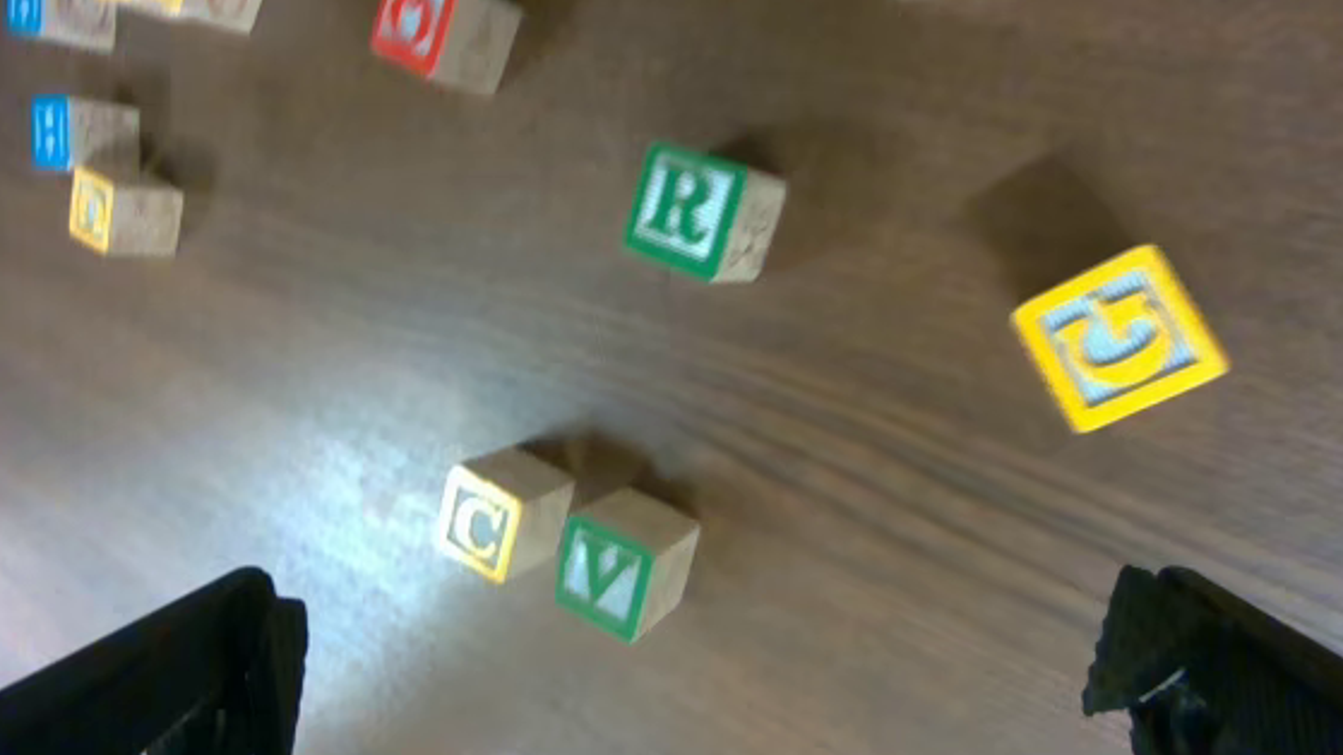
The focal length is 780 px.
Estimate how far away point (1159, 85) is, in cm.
18.0
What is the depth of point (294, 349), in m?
0.325
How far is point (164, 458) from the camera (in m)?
0.376
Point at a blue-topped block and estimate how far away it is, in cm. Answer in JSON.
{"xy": [54, 106], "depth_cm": 34.0}
